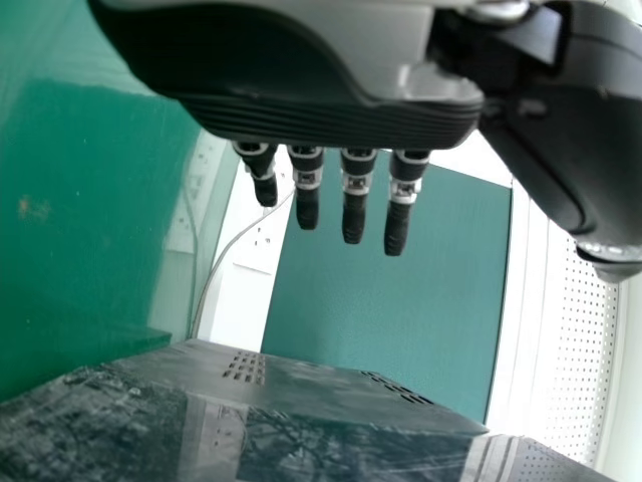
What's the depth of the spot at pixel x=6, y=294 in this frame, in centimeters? Maybe 12.1 cm.
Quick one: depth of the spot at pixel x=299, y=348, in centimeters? It's 60.8 cm away.
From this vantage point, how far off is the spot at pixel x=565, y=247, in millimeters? Roughly 749 mm.
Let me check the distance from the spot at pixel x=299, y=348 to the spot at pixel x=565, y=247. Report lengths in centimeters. Somewhere around 59.4 cm.
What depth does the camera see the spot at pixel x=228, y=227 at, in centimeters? Somewhere near 58.9 cm.
